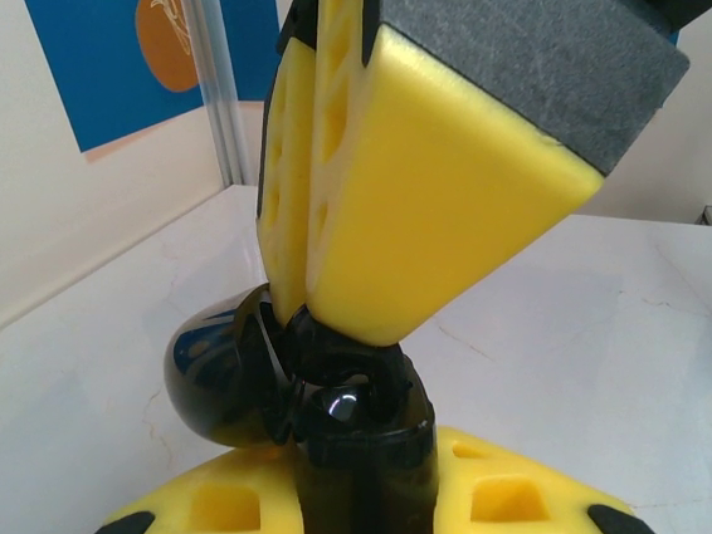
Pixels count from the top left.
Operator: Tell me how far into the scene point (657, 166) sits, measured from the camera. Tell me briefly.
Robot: Roughly 63.9 cm.
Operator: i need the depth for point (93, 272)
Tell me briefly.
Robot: Roughly 61.3 cm.
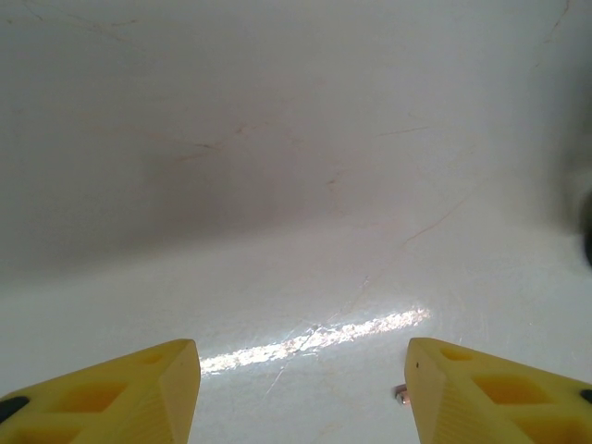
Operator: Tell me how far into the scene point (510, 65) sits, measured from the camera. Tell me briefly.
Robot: Roughly 16.7 cm.
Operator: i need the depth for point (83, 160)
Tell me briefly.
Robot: Roughly 12.4 cm.
